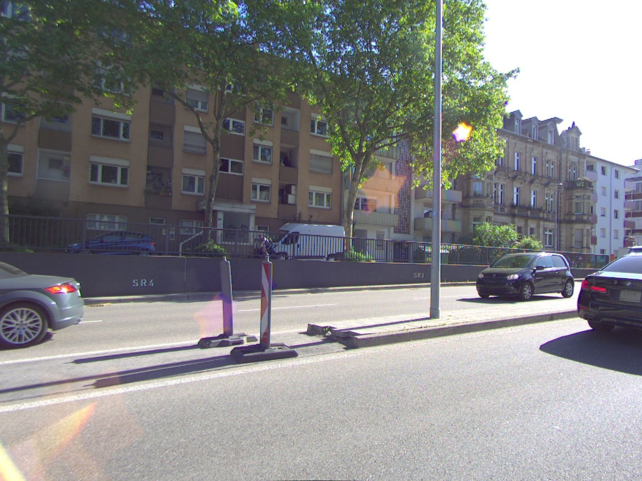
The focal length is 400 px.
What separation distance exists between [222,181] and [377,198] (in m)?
13.7

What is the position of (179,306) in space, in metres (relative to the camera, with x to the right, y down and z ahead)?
(-3.72, 1.67, 10.37)

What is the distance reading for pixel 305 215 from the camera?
101 feet

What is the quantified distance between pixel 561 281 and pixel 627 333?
5.08 ft

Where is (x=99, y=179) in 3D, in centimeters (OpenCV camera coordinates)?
(-1632, -431, 2904)

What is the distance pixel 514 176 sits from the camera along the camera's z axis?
147 ft

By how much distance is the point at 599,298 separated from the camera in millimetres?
6100

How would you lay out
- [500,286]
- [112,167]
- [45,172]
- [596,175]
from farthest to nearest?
1. [596,175]
2. [112,167]
3. [45,172]
4. [500,286]

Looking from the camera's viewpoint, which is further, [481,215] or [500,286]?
[481,215]

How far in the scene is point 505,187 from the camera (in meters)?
44.0

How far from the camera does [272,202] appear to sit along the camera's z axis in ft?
96.4

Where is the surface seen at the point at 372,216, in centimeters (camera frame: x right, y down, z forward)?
(419, -191, 3244)

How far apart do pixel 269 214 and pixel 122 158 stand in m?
10.2

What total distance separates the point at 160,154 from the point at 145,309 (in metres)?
18.3

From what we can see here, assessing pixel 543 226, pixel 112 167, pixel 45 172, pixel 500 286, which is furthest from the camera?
pixel 543 226

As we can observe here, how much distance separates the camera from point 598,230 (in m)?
54.8

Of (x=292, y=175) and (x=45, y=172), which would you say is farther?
(x=292, y=175)

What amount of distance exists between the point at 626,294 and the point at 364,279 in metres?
11.5

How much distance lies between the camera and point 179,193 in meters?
26.0

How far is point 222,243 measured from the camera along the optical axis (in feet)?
83.4

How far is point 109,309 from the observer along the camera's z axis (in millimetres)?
6346

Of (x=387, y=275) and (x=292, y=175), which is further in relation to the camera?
(x=292, y=175)

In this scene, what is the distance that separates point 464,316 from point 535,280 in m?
6.60
